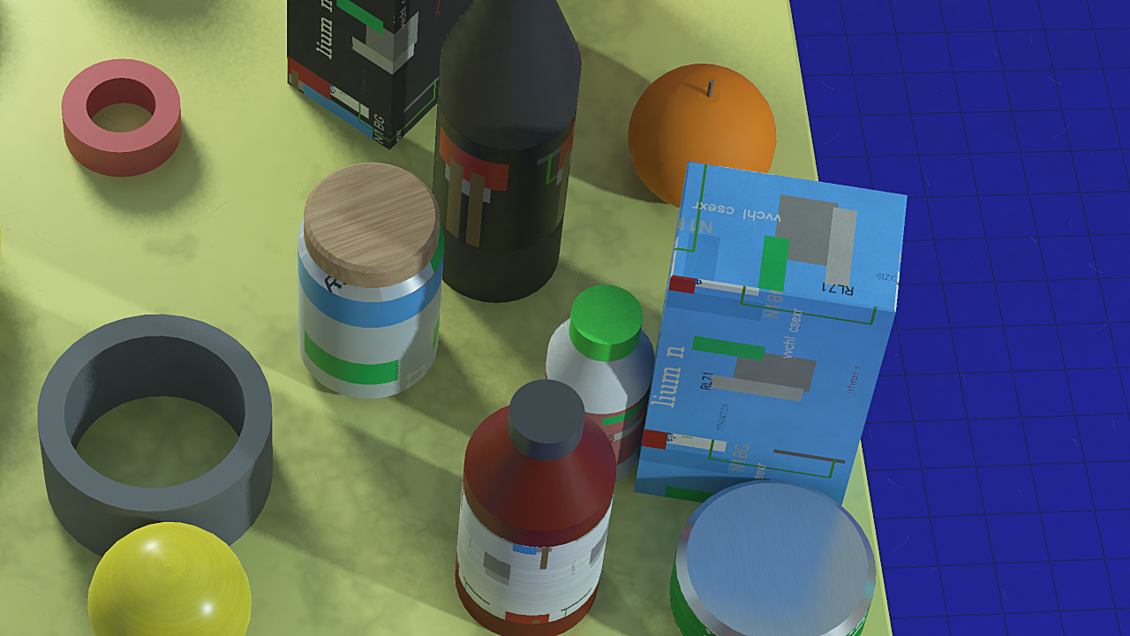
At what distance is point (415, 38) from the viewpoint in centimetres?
141.8

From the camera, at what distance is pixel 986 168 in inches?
95.09

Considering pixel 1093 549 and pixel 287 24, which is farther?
pixel 1093 549

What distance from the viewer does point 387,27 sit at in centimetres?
139.5

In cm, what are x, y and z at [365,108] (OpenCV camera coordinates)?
(-9.2, -9.7, 145.4)

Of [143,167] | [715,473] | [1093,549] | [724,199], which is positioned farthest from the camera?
[1093,549]

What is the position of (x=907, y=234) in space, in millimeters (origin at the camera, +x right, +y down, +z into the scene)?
(259, -63, 2374)

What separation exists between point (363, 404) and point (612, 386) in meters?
0.134

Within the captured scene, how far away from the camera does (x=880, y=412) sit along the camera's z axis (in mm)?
2283

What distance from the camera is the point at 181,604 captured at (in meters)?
1.255

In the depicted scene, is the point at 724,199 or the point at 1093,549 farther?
the point at 1093,549

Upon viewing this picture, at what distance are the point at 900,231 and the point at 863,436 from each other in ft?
3.367

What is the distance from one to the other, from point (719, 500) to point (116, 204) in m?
0.319

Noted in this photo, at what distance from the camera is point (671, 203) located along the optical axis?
4.727 feet

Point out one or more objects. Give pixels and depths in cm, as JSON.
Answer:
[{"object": "jar", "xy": [369, 280], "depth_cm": 131.1}]

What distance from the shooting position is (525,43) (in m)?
1.288

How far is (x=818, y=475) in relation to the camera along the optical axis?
1.339 meters

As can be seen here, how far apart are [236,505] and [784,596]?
234 mm
